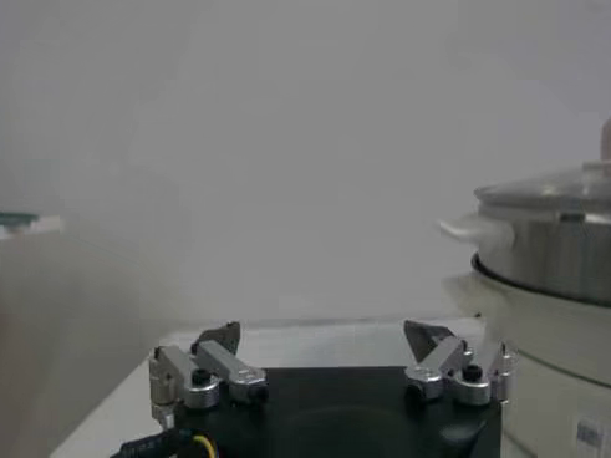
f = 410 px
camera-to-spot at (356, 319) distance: 67 centimeters
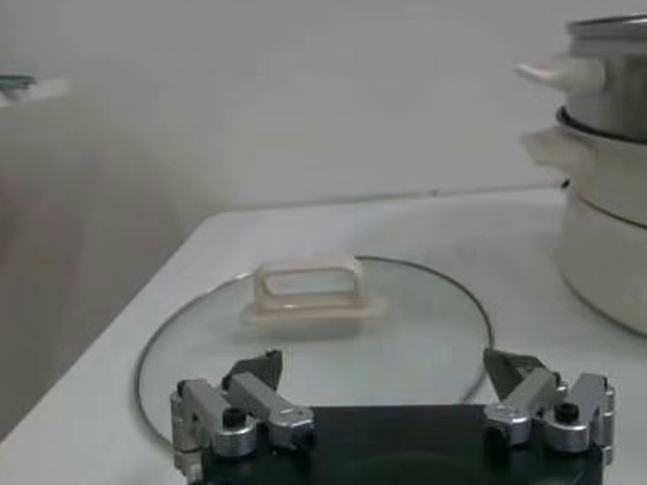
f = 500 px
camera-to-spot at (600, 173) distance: 34 centimeters
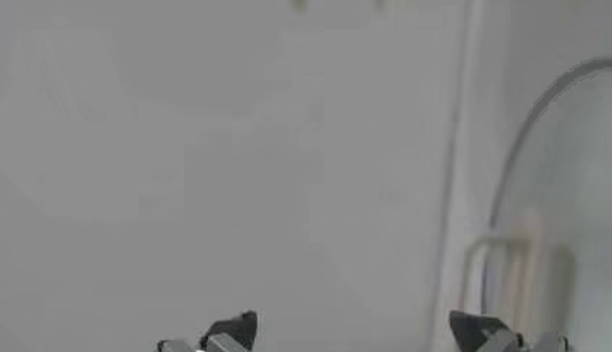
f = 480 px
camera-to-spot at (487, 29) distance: 50 centimeters
